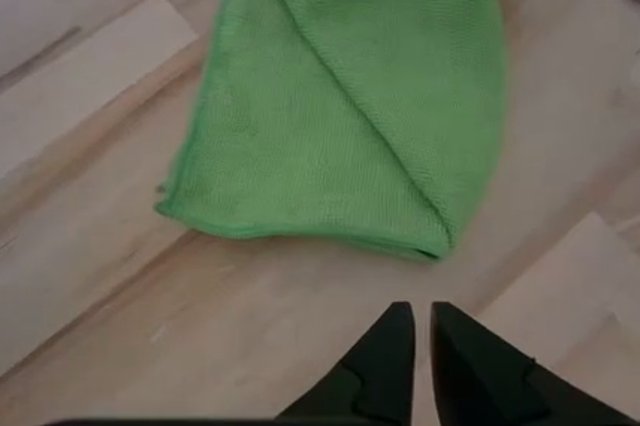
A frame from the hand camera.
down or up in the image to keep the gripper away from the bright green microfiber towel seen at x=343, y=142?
down
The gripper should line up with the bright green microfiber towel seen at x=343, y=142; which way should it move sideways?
left
